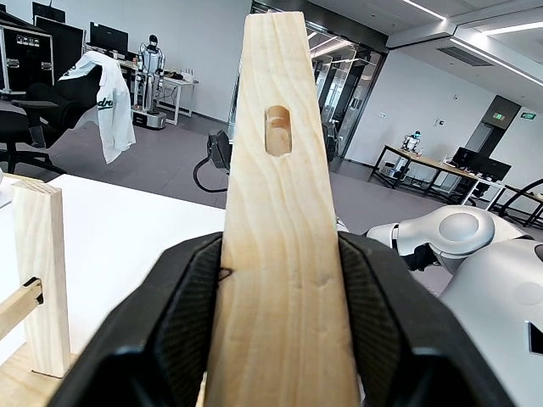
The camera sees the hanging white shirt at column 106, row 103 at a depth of 182.2 centimeters.
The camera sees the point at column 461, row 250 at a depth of 29.0 centimeters.
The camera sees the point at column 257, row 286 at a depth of 7.7 centimeters.
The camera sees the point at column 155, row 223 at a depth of 63.0 centimeters.
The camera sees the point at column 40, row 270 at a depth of 25.6 centimeters.
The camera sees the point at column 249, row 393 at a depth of 6.5 centimeters.
